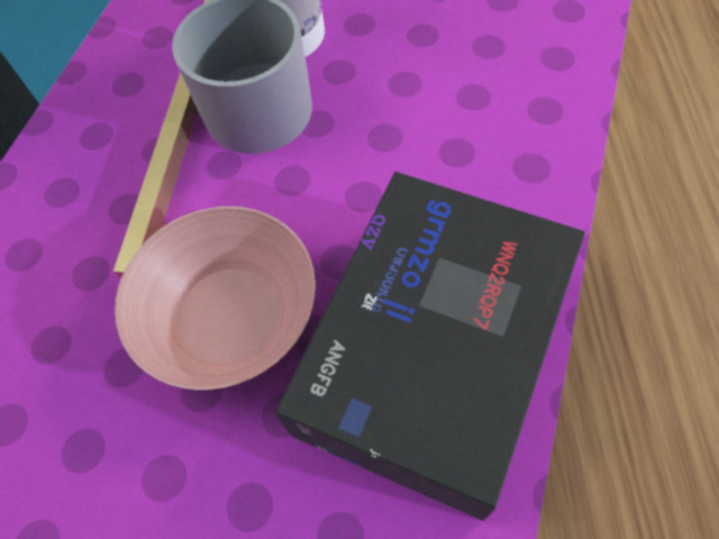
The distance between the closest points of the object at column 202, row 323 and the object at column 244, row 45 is 5 cm.
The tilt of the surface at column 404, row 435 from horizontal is 0°.
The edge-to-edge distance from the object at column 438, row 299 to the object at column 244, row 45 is 7 cm.
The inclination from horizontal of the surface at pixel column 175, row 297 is 49°.
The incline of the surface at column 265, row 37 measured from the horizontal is 89°.
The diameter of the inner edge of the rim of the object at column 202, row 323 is 8 cm.
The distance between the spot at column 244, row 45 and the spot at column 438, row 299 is 19 cm.
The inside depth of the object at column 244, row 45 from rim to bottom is 4 cm.
